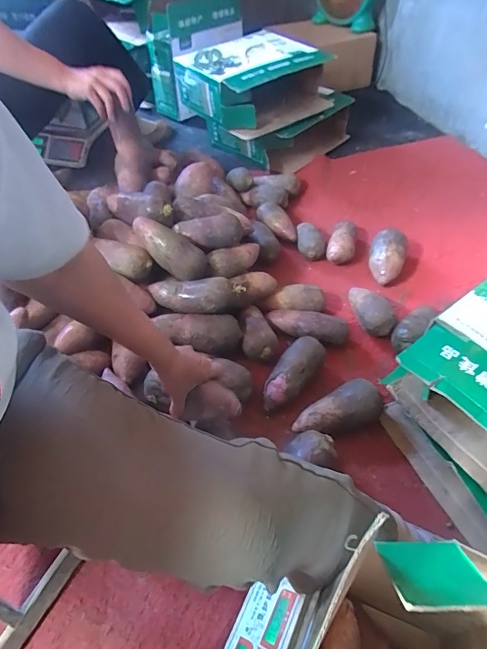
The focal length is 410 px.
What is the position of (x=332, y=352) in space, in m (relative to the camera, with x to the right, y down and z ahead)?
(0.188, 0.060, 0.874)

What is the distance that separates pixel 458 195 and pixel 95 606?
1.30 m

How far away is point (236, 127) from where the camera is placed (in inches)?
45.33

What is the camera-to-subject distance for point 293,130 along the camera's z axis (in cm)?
120.5

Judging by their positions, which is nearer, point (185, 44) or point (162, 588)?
point (162, 588)

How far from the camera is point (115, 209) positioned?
86.9cm

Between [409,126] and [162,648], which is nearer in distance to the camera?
[162,648]

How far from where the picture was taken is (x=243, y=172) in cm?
113.2

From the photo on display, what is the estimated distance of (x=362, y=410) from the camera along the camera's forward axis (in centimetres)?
70.5

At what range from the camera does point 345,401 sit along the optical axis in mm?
718

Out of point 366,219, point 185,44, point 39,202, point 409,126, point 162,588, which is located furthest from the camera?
point 409,126

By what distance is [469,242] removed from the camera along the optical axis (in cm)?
105.1

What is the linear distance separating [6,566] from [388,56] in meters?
1.77

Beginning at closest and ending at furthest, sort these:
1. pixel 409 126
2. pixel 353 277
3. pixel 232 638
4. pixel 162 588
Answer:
1. pixel 232 638
2. pixel 162 588
3. pixel 353 277
4. pixel 409 126

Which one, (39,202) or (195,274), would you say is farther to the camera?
(195,274)

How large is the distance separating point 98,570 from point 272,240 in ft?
2.45

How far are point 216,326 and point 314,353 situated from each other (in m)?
0.19

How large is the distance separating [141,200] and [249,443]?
0.63 meters

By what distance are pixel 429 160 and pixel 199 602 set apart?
1.32 meters

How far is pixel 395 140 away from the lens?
1401 millimetres

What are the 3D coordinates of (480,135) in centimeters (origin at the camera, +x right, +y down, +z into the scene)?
(73.4, -58.6, 127.6)

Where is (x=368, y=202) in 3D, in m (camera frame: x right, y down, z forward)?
(0.356, -0.347, 1.174)

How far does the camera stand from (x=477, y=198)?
1186mm
